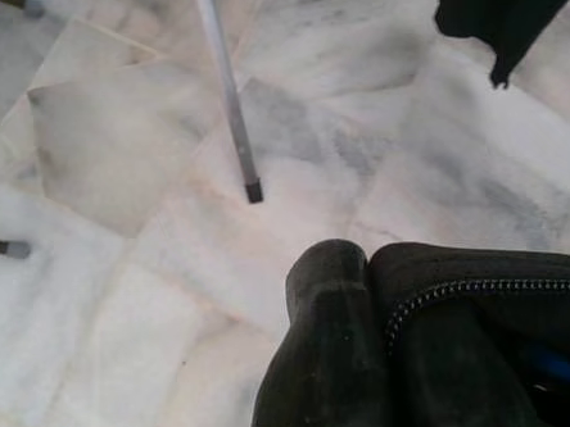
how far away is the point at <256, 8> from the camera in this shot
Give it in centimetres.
94 centimetres

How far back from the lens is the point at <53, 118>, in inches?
35 inches

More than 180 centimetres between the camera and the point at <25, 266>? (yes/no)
no

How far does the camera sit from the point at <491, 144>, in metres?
0.81 metres

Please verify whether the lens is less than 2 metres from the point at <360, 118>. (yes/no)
yes

